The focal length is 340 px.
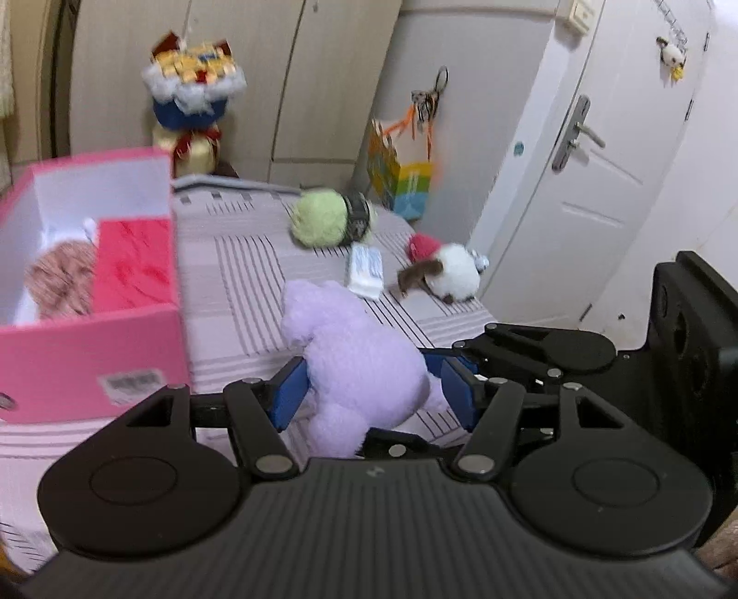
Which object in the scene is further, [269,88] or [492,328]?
[269,88]

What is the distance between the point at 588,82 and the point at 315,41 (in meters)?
0.825

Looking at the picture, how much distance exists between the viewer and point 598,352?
154 mm

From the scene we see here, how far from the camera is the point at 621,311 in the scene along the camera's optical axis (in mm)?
1301

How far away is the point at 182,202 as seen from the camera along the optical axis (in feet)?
1.582

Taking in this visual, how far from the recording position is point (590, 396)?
0.276 feet

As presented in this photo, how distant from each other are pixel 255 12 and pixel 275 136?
0.445 metres

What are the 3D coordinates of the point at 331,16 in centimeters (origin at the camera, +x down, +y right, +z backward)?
(-86.6, -13.1, -85.8)

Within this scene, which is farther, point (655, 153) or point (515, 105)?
point (655, 153)

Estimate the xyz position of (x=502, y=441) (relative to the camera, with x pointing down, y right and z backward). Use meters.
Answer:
(0.034, 0.028, -0.066)

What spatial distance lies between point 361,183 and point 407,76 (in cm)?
45.8

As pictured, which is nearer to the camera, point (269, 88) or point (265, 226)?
point (265, 226)

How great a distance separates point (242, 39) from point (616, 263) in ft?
5.507

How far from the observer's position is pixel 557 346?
168mm

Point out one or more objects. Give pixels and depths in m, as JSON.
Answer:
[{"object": "purple plush toy", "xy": [355, 364], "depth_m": 0.153}, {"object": "striped bed", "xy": [240, 277], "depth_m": 0.383}]

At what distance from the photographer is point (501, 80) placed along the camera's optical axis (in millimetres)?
684

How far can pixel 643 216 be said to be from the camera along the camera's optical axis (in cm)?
111.2

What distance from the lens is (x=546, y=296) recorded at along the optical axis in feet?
3.869
